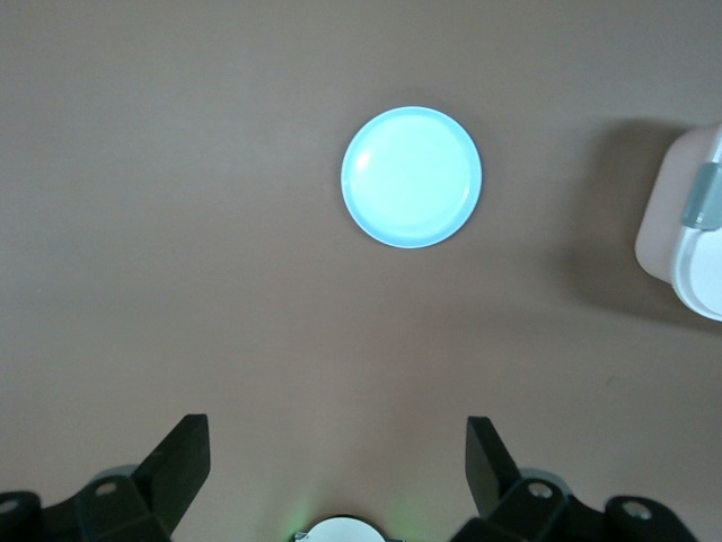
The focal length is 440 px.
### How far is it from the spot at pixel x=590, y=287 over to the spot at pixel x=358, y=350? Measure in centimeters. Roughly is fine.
34

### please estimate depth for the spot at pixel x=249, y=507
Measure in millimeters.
730

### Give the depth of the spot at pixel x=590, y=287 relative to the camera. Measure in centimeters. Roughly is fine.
61

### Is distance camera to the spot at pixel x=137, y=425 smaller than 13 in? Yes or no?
no

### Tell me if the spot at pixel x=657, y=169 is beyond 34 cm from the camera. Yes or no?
yes

